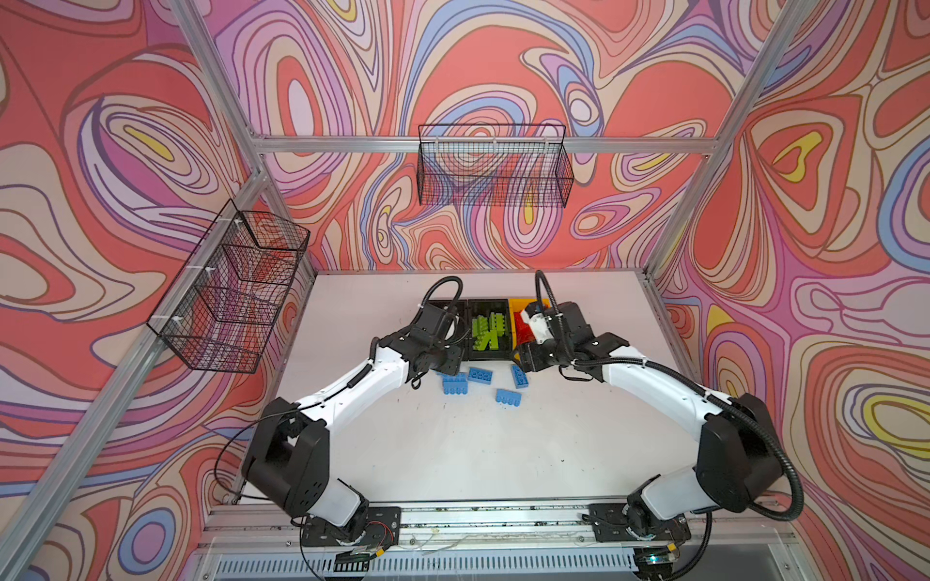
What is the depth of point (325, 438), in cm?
43.4
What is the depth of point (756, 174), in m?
0.828
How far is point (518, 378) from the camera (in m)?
0.958
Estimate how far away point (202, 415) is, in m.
0.758
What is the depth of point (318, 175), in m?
1.004
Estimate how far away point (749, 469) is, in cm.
43.6
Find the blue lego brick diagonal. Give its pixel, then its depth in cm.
(504, 395), 92.0 cm
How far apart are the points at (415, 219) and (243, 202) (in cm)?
46.2
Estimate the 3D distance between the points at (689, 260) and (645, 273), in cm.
21.3
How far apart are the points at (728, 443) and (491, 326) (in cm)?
69.0
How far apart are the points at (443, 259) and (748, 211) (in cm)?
86.0
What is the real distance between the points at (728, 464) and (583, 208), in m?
0.845
